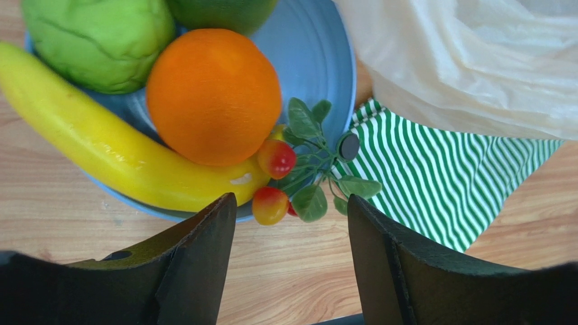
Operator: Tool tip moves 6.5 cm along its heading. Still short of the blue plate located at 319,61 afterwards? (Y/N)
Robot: Y
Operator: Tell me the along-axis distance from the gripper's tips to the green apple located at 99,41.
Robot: 4.2 cm
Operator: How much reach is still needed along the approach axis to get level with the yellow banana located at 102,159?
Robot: 1.3 cm
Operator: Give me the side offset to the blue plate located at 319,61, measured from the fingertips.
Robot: right by 2.0 cm
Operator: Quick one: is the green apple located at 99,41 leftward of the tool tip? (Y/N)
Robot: Y
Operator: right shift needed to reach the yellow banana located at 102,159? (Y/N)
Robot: N
